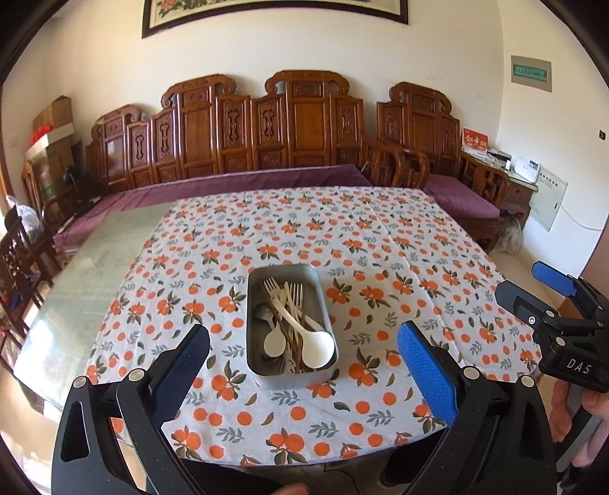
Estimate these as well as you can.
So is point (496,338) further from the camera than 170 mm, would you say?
Yes.

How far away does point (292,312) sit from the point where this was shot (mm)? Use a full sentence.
In camera coordinates, point (292,312) has a depth of 386 mm.

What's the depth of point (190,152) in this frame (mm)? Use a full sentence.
Along the camera's viewing axis, point (190,152) is 1268 mm out.

